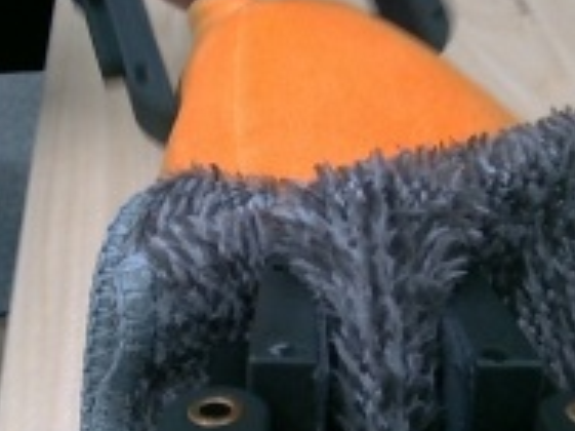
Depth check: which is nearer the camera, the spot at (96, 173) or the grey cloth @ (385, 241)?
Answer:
the grey cloth @ (385, 241)
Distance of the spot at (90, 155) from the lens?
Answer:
around 32.0 cm
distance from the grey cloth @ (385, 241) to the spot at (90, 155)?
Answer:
around 26.0 cm
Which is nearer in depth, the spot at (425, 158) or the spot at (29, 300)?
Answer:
the spot at (425, 158)
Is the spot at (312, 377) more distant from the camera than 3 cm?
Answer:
yes
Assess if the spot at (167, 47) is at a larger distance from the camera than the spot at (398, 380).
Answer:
yes
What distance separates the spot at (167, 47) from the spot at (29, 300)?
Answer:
around 17.8 cm
